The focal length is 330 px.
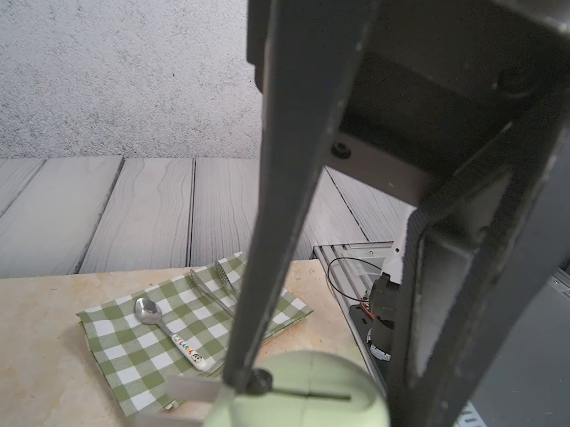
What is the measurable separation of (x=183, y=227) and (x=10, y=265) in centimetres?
33.6

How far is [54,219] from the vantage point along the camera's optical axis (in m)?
0.657

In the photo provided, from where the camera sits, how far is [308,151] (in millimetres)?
61

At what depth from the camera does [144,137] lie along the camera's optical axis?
2.100 ft

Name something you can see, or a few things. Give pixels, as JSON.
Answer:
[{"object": "prongs", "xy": [191, 387]}]

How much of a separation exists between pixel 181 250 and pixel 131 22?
399mm

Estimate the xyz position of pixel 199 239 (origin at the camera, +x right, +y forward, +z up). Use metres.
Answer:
(-0.186, 0.735, -0.058)

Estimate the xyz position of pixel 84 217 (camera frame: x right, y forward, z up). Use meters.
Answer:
(-0.391, 0.667, -0.011)

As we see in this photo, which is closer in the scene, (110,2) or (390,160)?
(390,160)

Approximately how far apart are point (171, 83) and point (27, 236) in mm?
395

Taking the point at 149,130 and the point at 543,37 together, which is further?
the point at 149,130

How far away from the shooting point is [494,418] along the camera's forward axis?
43.5 centimetres

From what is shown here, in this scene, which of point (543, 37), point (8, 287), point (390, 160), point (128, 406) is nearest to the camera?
point (543, 37)

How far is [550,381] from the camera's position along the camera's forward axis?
49.1 centimetres

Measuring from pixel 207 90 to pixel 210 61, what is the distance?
0.046 meters

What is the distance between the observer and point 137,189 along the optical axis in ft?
2.191

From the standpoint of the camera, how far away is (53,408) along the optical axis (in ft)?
1.359

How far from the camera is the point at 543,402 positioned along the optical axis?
459 millimetres
